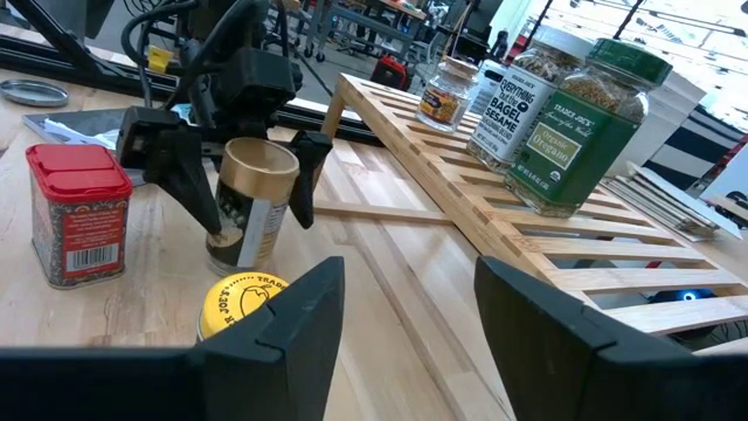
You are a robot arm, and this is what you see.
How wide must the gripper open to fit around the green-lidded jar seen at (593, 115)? About 5.3 centimetres, judging by the image.
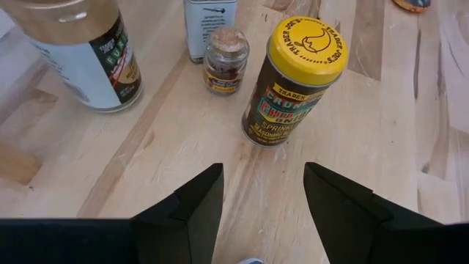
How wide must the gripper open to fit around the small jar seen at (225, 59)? About 3.9 centimetres, judging by the image.
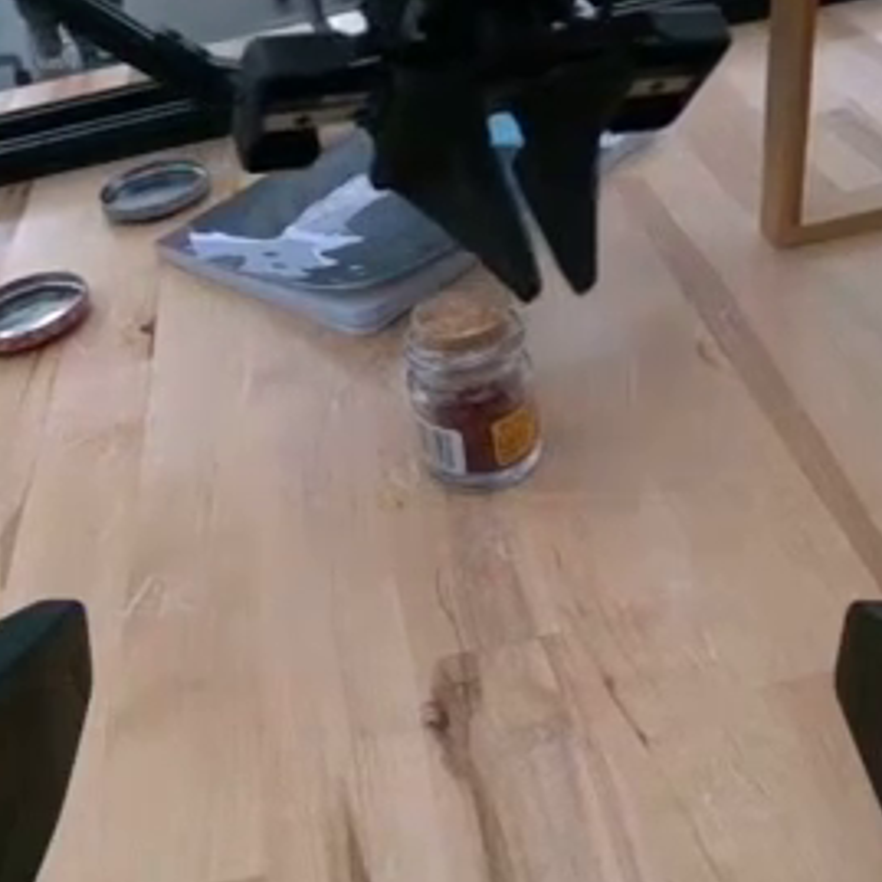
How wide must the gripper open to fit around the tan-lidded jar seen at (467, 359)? About 3.7 centimetres, judging by the image.
